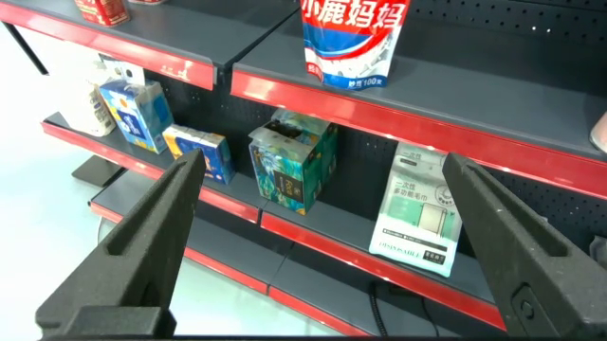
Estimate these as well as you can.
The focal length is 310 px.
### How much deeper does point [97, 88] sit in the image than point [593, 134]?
~497 mm

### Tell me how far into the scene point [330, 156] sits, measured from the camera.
~766 mm

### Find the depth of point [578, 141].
~354 mm

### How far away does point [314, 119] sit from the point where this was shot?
~698 mm

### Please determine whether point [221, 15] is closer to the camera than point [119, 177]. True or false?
True

